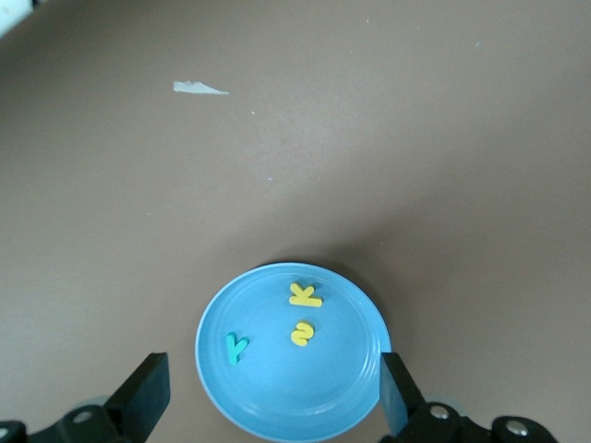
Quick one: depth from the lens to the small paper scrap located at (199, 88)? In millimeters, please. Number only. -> 348
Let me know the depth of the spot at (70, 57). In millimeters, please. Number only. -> 351
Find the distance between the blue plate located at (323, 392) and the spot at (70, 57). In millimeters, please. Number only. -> 428
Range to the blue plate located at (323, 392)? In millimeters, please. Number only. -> 381
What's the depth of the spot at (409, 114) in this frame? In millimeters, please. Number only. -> 341
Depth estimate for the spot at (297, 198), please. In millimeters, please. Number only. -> 359
